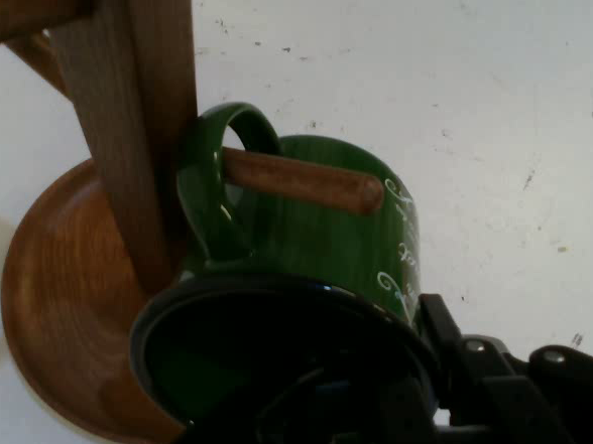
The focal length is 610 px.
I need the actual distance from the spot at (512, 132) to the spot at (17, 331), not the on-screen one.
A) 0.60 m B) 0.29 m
B) 0.29 m

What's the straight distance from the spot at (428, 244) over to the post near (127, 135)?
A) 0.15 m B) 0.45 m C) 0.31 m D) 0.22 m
D) 0.22 m

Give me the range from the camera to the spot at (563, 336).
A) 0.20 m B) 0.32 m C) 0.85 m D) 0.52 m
B) 0.32 m

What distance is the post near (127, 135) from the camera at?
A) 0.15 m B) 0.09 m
A) 0.15 m

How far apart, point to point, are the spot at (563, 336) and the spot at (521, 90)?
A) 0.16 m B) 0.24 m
A) 0.16 m

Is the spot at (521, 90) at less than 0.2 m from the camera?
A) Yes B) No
B) No

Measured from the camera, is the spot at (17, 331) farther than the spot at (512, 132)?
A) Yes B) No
B) No

